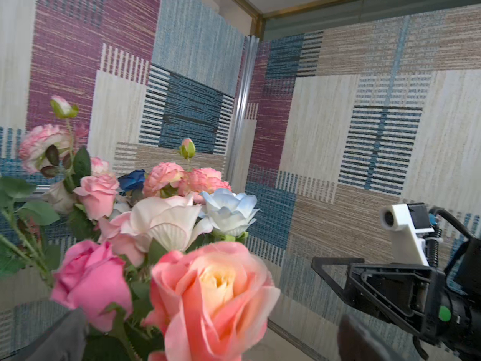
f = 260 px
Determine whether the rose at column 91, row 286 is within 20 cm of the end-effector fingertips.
Yes.
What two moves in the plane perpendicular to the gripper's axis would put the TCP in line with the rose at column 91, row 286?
Left: 7.8 cm, then down: 4.8 cm.
